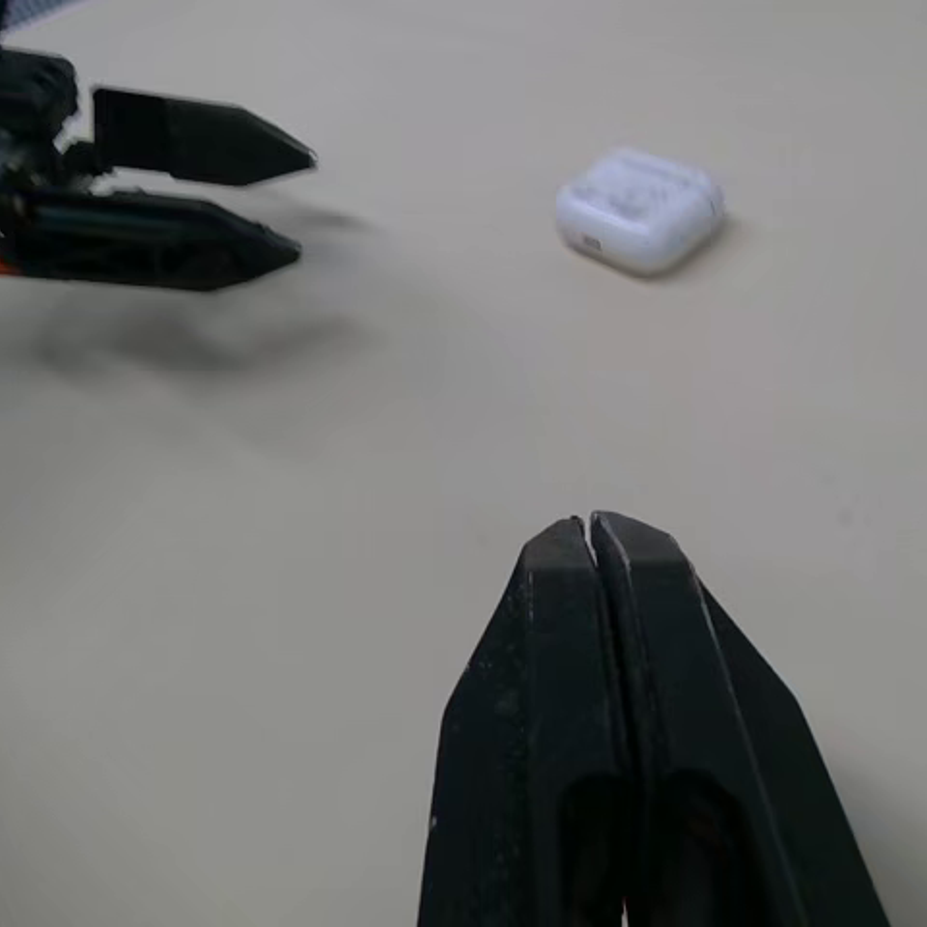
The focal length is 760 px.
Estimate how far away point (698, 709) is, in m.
0.062
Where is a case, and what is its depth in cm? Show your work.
Location: (640, 209)
Edge pixels: (564, 185), (711, 239)
Size in pixels = √((711 − 564)² + (239 − 185)²) = 157 px
Physical size ≈ 5.5 cm
Distance from the camera = focal length × physical size / size in pixels = 760 × 5.5 / 157 = 26.6 cm
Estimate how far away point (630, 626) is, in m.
0.070
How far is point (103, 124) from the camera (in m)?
0.271
